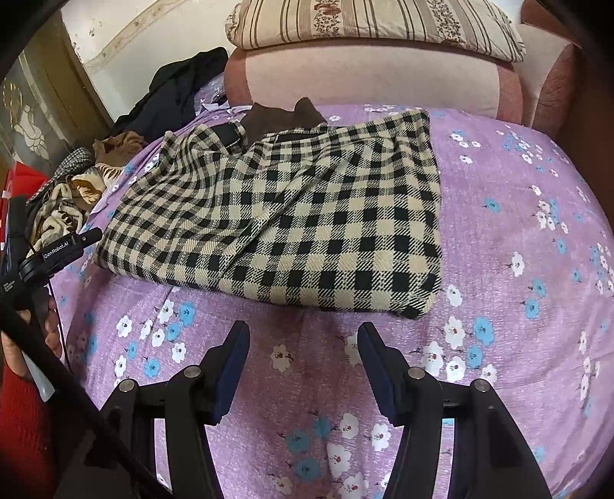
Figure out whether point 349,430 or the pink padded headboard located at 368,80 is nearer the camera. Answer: point 349,430
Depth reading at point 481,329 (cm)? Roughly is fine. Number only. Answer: 15
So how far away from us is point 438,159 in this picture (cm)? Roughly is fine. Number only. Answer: 27
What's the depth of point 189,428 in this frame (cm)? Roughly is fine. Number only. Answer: 5
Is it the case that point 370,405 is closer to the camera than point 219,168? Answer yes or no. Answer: Yes
